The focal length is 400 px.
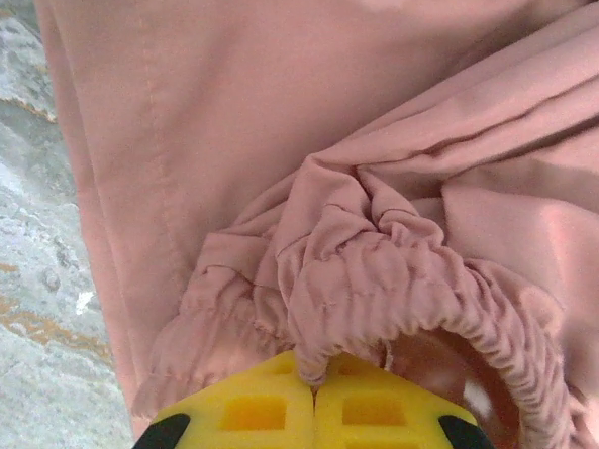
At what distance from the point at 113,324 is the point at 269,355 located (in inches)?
2.48

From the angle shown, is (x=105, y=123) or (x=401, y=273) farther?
(x=105, y=123)

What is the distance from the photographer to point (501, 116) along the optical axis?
0.333 feet

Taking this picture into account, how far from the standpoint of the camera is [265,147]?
0.396 feet

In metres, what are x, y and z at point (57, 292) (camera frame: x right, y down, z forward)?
(-0.080, 0.022, 0.131)

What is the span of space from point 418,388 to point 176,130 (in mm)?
95

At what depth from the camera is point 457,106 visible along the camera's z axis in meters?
0.102

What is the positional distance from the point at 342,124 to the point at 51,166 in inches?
3.47

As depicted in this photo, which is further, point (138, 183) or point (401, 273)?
point (138, 183)

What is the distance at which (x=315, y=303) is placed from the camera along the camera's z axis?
0.247ft

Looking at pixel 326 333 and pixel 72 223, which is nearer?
pixel 326 333

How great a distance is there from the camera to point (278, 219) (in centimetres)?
11.8

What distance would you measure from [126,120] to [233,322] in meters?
0.066

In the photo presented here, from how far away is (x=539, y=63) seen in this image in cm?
9.7

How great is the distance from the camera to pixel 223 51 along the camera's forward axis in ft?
0.366

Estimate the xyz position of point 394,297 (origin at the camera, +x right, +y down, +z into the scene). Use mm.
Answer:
(18, 13, 73)

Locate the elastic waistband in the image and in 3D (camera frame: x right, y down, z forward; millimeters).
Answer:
[384, 275], at (16, 10, 76)

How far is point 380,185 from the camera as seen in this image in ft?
0.339
